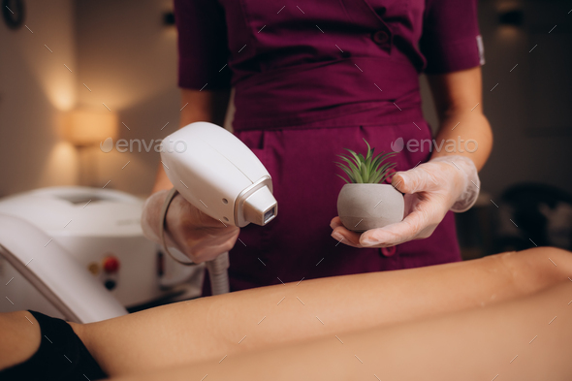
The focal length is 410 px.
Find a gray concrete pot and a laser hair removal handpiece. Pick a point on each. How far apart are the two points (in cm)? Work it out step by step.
Gray concrete pot: at (369, 206), depth ~ 44.1 cm
Laser hair removal handpiece: at (219, 182), depth ~ 42.9 cm
Gap in the image plane ~ 16.2 cm
Depth gap = 44.1 - 42.9 = 1.2 cm
Total distance = sqrt(gap in the image plane**2 + depth gap**2) = sqrt(16.2**2 + 1.2**2) = 16.2 cm
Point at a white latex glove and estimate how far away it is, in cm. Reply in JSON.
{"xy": [421, 202], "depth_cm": 49.4}
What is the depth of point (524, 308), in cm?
37.1
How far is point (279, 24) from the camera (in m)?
0.576
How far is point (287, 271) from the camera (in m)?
0.593
